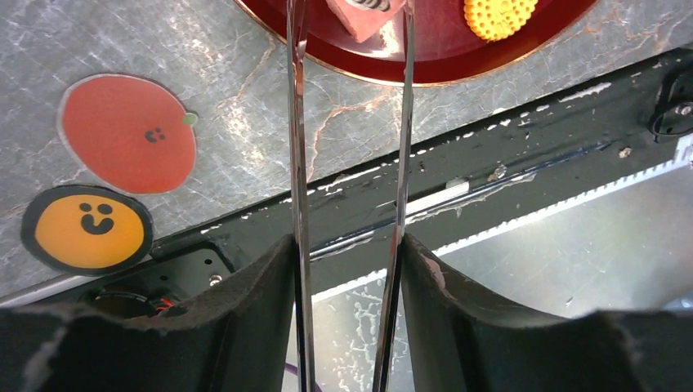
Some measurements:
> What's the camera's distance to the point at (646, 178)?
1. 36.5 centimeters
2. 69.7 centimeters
1
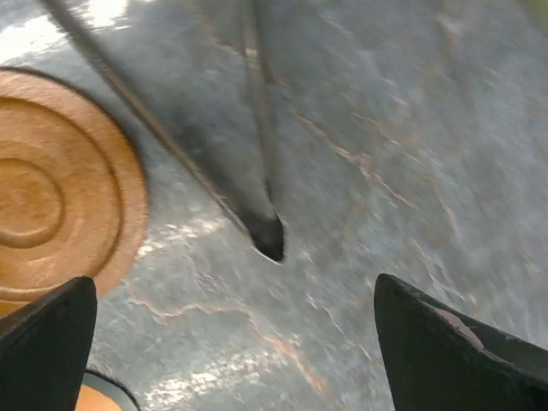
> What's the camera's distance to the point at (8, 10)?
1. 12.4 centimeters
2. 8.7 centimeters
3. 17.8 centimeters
3
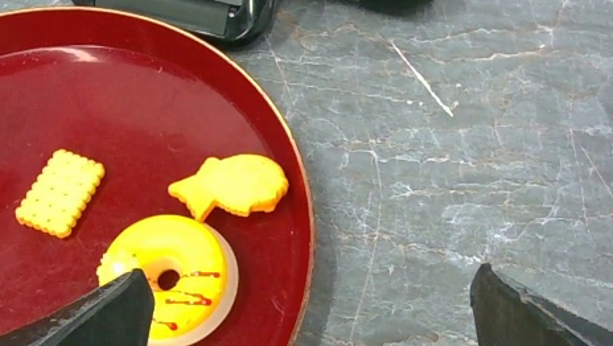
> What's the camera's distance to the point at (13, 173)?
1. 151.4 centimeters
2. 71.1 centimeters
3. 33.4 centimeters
3
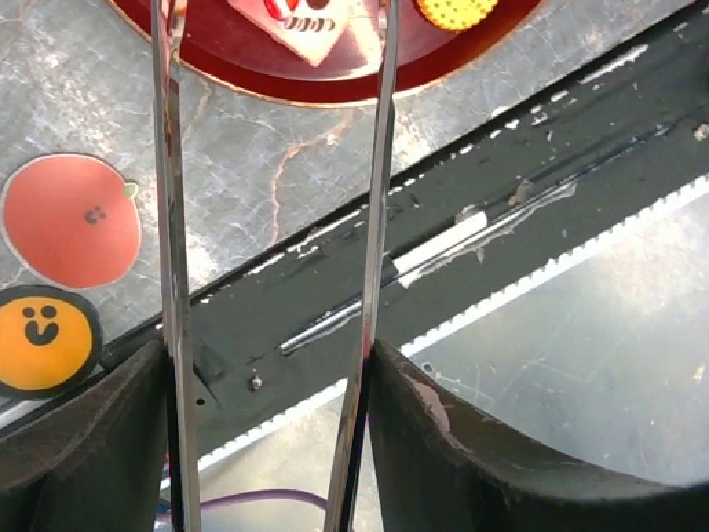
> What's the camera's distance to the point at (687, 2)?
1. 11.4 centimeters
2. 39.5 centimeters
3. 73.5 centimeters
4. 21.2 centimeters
2
